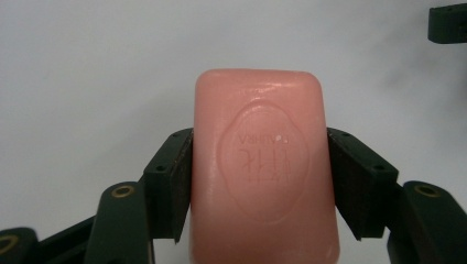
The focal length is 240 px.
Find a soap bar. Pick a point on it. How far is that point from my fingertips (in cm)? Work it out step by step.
Where the fingertips would meet: at (253, 148), depth ≈ 11.4 cm
Soap bar: at (263, 211), depth ≈ 7.7 cm
Ahead = object depth − fingertip depth = 7.7 − 11.4 = -3.7 cm
Right of the fingertips ≈ 0.0 cm
Down from the fingertips ≈ 1.8 cm
Distance = √(ahead² + right² + down²) = √((-3.7)² + 0.0² + 1.8²) = 4.1 cm
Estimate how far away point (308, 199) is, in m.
0.079
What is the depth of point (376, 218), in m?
0.071
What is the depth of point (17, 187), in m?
0.148
